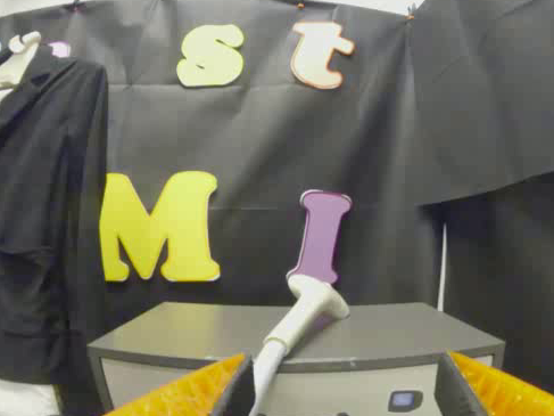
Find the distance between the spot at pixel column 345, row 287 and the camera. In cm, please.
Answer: 104.2
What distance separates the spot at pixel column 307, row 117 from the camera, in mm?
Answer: 1010
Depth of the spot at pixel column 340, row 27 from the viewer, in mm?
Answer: 1037
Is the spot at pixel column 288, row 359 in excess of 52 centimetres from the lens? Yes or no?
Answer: no
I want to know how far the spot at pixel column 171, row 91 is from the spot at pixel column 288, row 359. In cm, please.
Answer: 87.0
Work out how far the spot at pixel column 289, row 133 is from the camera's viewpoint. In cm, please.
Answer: 100.2
